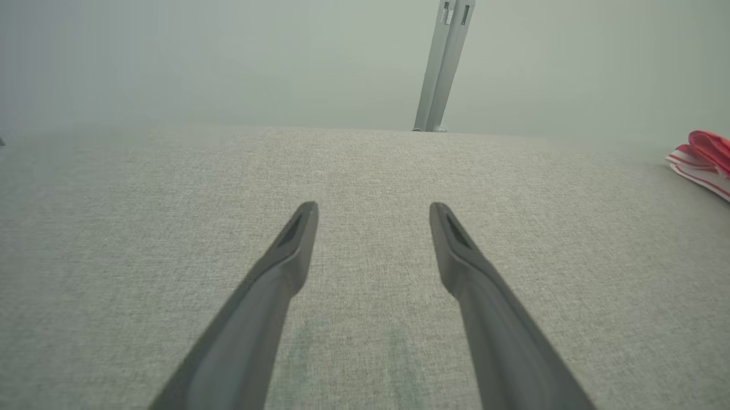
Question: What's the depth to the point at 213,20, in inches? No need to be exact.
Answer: Approx. 18 inches

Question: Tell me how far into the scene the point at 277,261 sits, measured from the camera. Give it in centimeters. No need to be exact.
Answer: Approx. 8 centimeters

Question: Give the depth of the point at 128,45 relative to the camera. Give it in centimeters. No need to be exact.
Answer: Approx. 45 centimeters

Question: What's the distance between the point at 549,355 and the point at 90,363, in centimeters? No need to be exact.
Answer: Approx. 18 centimeters

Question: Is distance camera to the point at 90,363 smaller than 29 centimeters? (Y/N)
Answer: Y

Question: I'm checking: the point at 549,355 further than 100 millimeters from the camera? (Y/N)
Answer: N

